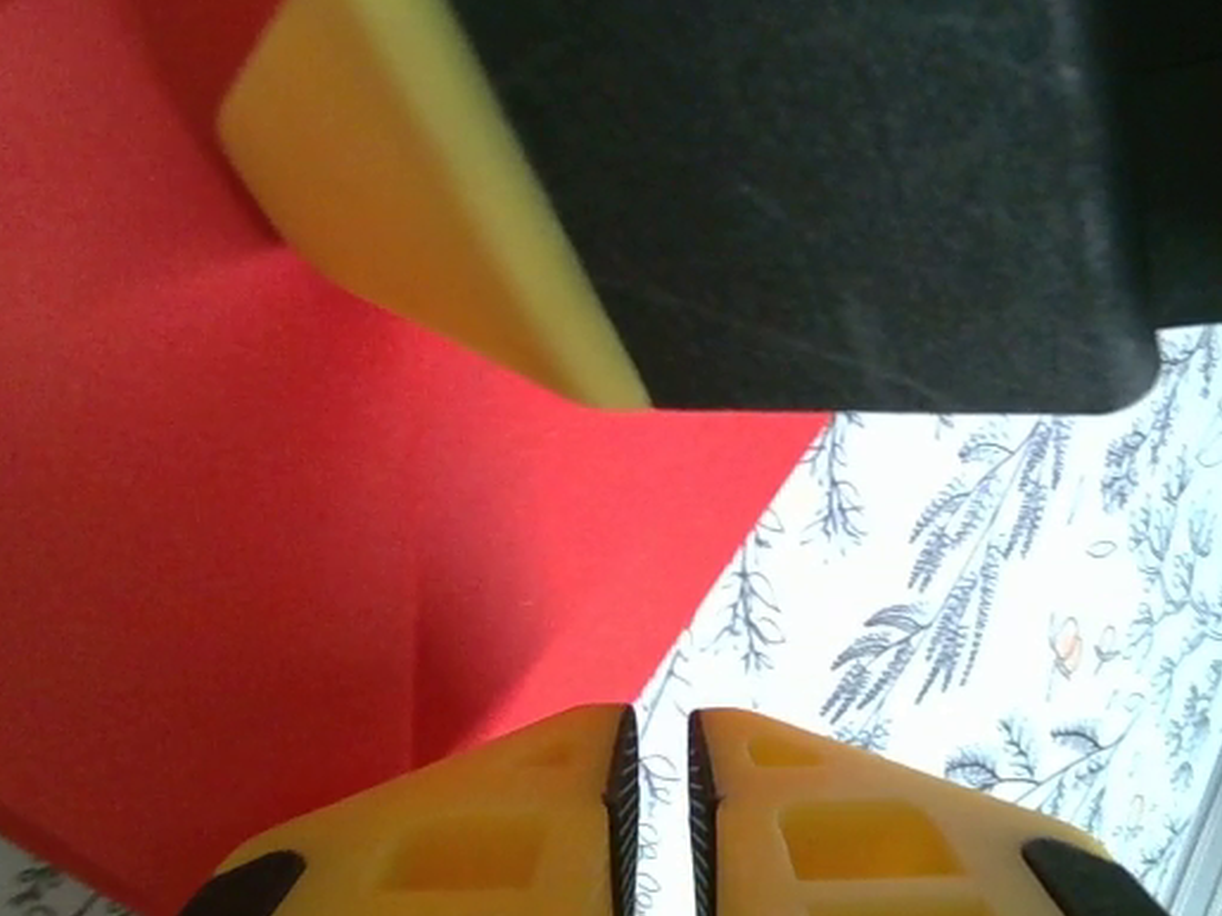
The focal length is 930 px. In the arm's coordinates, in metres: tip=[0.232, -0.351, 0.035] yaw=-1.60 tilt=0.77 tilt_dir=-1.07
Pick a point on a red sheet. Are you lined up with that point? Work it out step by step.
Red sheet: pixel (236, 549)
Going straight down, the gripper lands at: (551, 689)
Error right in the image ≈ -0.035 m
Error up in the image ≈ 0.023 m
Image right, in the arm's axes = (cos(yaw), sin(yaw)) = (cos(-1.60), sin(-1.60)) = (-0.029, -1.000)
Image up, in the arm's axes = (-sin(yaw), cos(yaw)) = (1.000, -0.029)
Move = error right · image right + error up · image up = -0.035 · (-0.029, -1.000) + 0.023 · (1.000, -0.029) = (0.024, 0.034) m
Goal = tip + move = (0.232, -0.351) + (0.024, 0.034) = (0.256, -0.317) m
Length of the move = √(0.024² + 0.034²) = 0.042 m
Lined up (within 0.02 m)? 0.042 ≥ 0.02, so no
